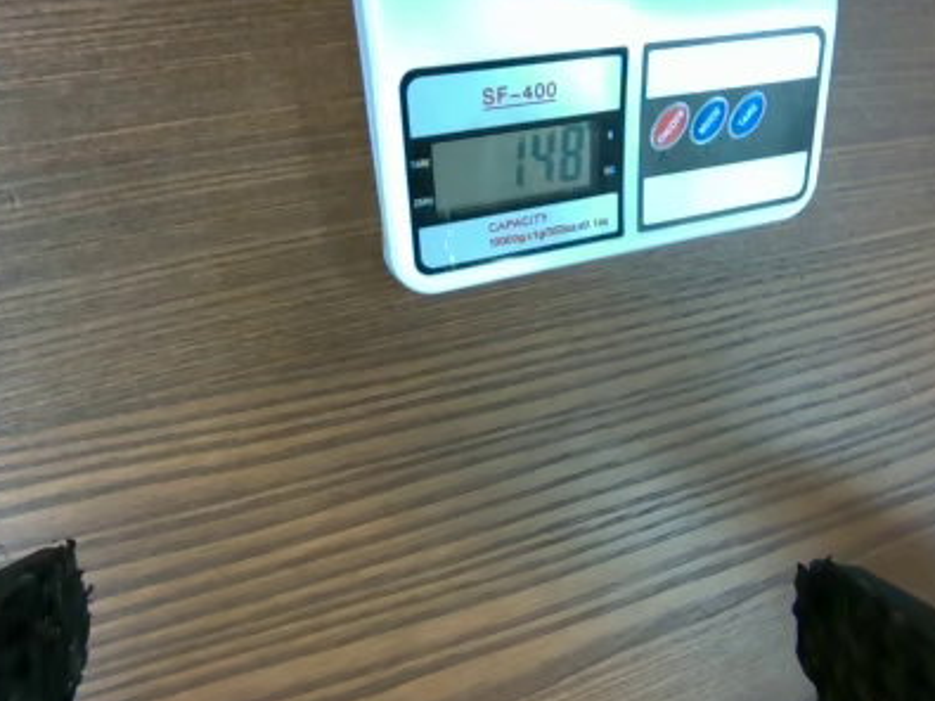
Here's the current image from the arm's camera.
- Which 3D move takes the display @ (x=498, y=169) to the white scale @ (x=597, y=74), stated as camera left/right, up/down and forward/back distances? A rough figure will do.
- Right by 3cm; up by 3cm; forward by 0cm.
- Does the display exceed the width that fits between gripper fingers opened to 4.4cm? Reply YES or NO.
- NO.
